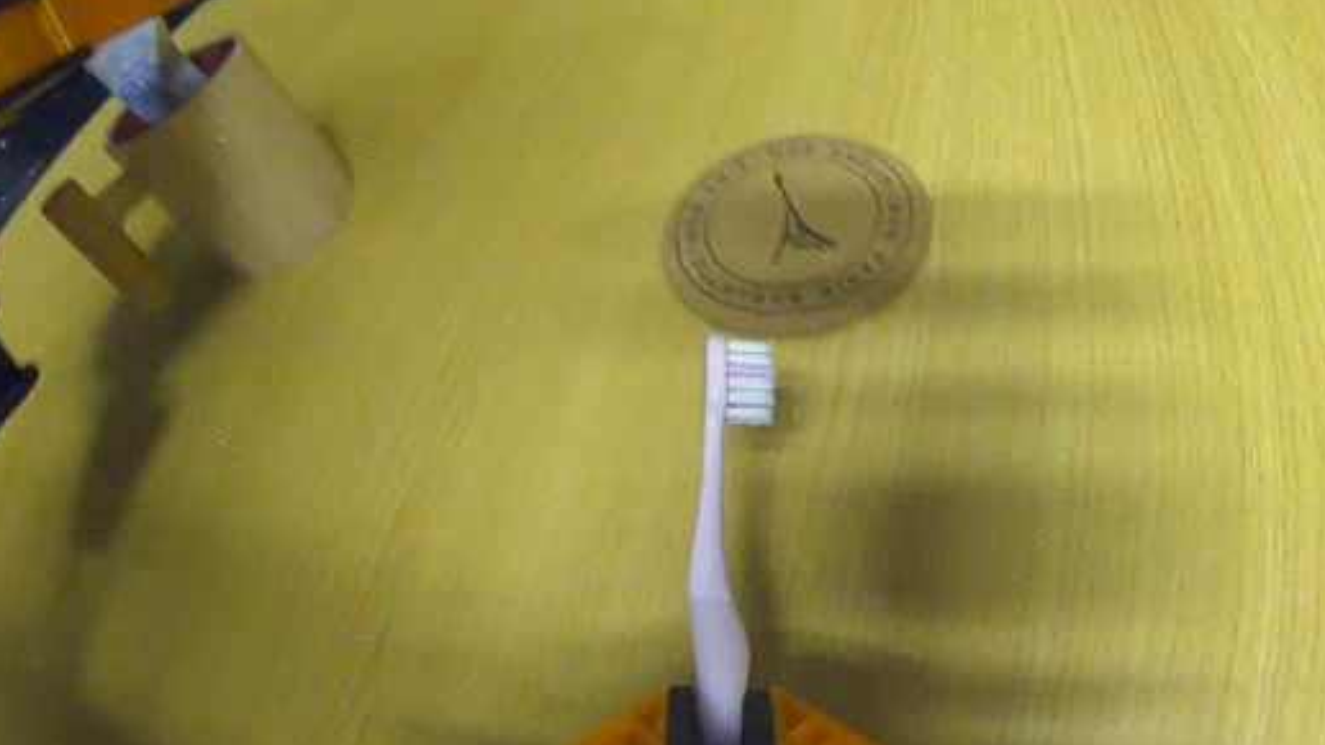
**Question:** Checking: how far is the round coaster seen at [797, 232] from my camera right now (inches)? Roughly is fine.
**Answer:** Around 12 in

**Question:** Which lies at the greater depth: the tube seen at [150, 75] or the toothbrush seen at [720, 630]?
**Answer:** The tube

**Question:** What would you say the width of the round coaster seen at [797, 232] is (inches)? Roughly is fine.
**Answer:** Around 4 in

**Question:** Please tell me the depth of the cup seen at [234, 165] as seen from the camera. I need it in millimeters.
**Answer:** Around 309 mm

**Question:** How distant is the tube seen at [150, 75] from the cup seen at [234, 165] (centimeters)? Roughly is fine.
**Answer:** Around 7 cm

